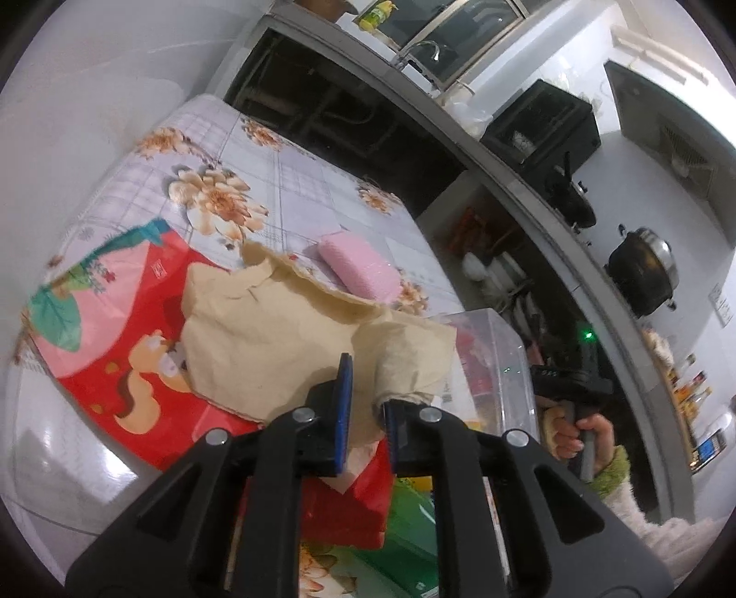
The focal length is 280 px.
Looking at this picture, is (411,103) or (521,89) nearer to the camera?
(411,103)

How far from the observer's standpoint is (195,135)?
27.9cm

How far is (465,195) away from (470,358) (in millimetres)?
1017

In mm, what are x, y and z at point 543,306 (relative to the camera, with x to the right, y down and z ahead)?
(783, 59, 1106)

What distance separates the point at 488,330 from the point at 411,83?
3.310 feet

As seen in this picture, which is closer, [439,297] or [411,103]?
[439,297]

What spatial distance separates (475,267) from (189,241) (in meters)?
1.029

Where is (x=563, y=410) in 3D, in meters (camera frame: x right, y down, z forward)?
(0.278, 0.169, 0.311)

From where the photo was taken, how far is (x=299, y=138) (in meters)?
1.192

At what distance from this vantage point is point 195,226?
212 mm

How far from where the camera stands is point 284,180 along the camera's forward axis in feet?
1.267

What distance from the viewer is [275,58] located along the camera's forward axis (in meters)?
0.923

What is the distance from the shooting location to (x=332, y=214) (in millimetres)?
416

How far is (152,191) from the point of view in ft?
0.610

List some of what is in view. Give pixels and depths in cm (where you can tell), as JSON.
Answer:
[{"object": "red snack bag", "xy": [115, 331]}, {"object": "tabletop", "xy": [299, 184], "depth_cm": 41.1}, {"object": "clear plastic box", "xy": [497, 364]}]

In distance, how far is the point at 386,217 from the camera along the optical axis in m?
0.566

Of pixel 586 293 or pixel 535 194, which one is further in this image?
pixel 535 194

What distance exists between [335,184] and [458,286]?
707 mm
